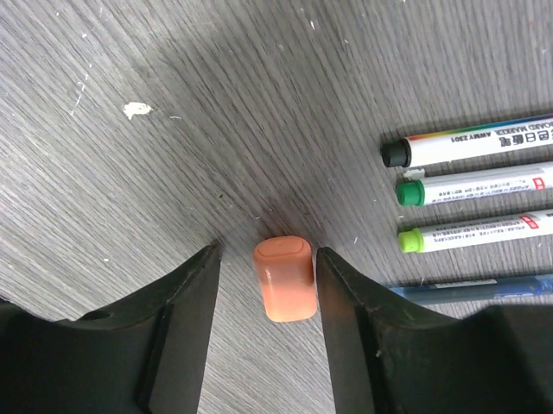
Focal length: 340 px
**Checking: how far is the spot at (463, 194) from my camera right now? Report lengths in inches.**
The depth is 5.0 inches.

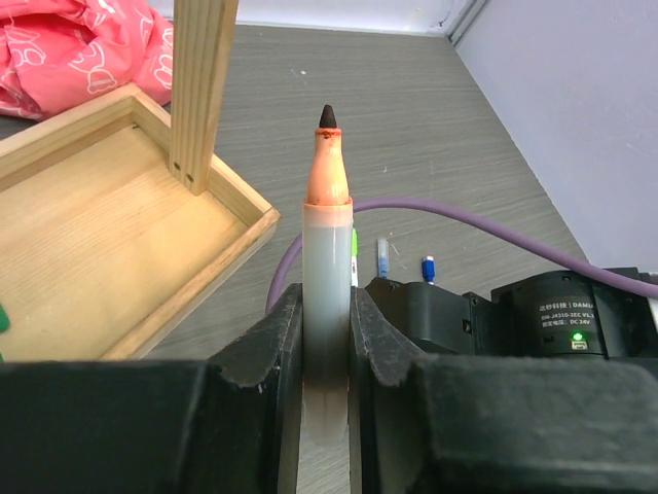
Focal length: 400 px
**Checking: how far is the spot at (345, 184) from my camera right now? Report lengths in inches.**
The depth is 4.4 inches.

